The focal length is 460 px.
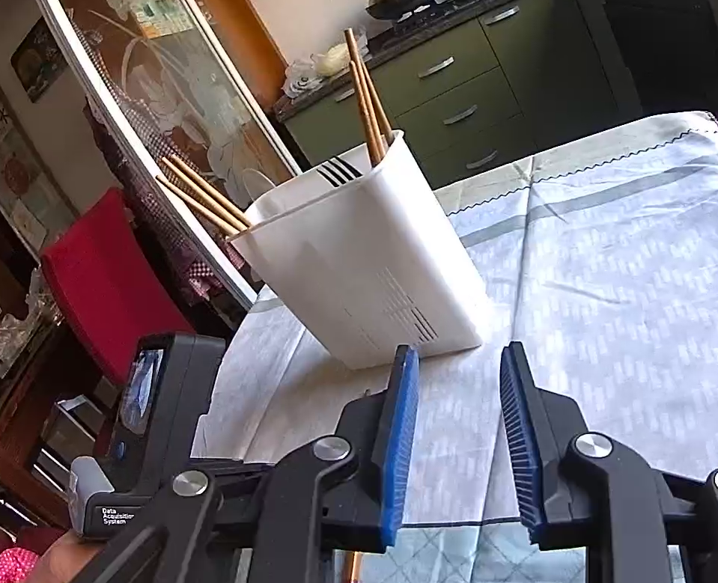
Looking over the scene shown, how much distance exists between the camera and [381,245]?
286 millimetres

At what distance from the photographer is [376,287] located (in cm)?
31.4

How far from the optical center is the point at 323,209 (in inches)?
10.94

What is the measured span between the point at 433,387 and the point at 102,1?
132.0 centimetres

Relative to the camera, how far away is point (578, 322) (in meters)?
0.291

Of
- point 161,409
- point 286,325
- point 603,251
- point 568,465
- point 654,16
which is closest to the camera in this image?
point 568,465

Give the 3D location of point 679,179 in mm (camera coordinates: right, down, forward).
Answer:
(273, -94, 319)

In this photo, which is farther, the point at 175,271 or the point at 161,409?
the point at 175,271

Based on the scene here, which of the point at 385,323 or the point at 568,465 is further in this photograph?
the point at 385,323

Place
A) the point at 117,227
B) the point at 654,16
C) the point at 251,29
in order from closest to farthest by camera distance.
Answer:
the point at 654,16, the point at 117,227, the point at 251,29

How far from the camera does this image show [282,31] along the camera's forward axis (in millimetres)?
2036

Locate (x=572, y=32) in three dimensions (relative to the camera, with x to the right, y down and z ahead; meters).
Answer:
(0.797, -1.012, 1.450)

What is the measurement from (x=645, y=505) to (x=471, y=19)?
71.15 inches

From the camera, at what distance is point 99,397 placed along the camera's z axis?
2121mm

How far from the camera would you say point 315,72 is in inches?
73.07

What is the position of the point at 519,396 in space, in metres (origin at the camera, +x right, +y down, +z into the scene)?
(0.034, 0.024, 0.095)

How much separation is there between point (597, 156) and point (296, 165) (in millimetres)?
1512

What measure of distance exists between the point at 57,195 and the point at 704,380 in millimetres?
3460

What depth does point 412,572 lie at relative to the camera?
231mm

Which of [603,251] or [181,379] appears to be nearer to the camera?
[181,379]

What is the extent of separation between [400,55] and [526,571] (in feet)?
5.726

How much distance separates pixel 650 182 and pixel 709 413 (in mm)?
239

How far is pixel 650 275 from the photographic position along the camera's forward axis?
27.7cm
